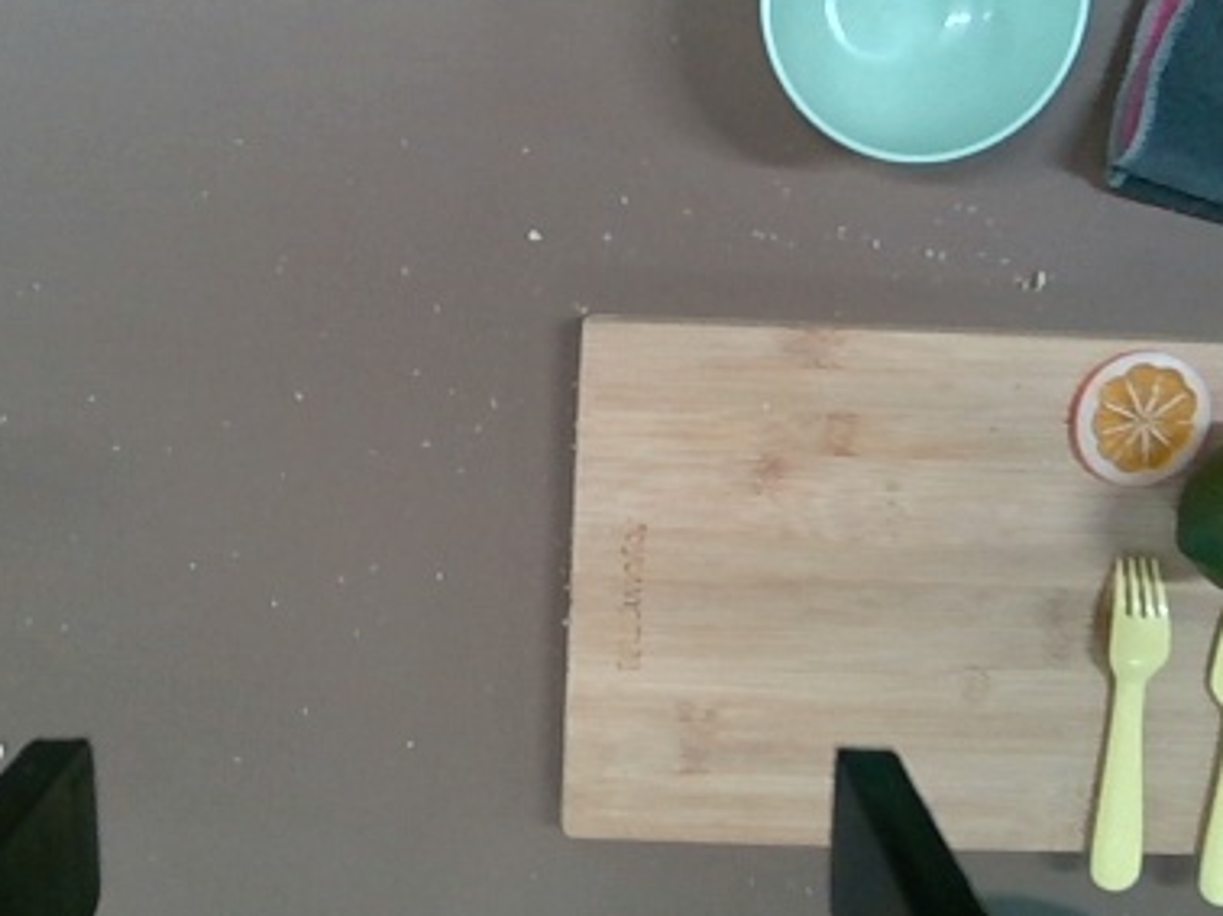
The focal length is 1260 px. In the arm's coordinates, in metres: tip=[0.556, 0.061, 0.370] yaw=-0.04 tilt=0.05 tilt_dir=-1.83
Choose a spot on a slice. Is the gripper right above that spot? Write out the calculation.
Slice: at (1143, 406)
Going straight down, the gripper lands at: (533, 318)
Gap right in the picture ≈ 0.255 m
Gap up in the picture ≈ -0.037 m
Picture right, in the arm's axes = (cos(yaw), sin(yaw)) = (cos(-0.04), sin(-0.04)) = (0.999, -0.040)
Picture up, in the arm's axes = (-sin(yaw), cos(yaw)) = (0.040, 0.999)
Move = gap right × picture right + gap up × picture up = 0.255 × (0.999, -0.040) + (-0.037) × (0.040, 0.999) = (0.253, -0.047) m
Goal = tip + move = (0.556, 0.061) + (0.253, -0.047) = (0.809, 0.014) m
Length of the move = √(0.253² + (-0.047)²) = 0.257 m
Lined up (within 0.02 m)? 0.257 ≥ 0.02, so no
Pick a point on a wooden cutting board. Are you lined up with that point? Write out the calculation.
Wooden cutting board: at (849, 535)
Going straight down, the gripper lands at: (533, 318)
Gap right in the picture ≈ 0.134 m
Gap up in the picture ≈ -0.093 m
Picture right, in the arm's axes = (cos(yaw), sin(yaw)) = (cos(-0.04), sin(-0.04)) = (0.999, -0.040)
Picture up, in the arm's axes = (-sin(yaw), cos(yaw)) = (0.040, 0.999)
Move = gap right × picture right + gap up × picture up = 0.134 × (0.999, -0.040) + (-0.093) × (0.040, 0.999) = (0.130, -0.098) m
Goal = tip + move = (0.556, 0.061) + (0.130, -0.098) = (0.686, -0.037) m
Length of the move = √(0.130² + (-0.098)²) = 0.163 m
Lined up (within 0.02 m)? 0.163 ≥ 0.02, so no
